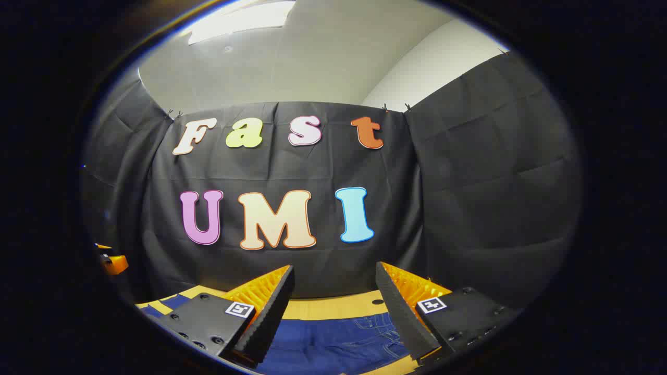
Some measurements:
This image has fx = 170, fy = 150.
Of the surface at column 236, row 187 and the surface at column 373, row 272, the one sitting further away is the surface at column 373, row 272.
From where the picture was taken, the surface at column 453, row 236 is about 69.1 centimeters away.
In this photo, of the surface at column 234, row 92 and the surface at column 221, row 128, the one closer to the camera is the surface at column 221, row 128.
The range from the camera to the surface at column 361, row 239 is 74.6 centimeters.
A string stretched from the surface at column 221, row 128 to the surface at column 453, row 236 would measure 132.4 centimeters.
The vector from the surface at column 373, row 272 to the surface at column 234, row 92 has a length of 235.5 centimeters.
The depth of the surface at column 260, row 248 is 63.7 centimeters.
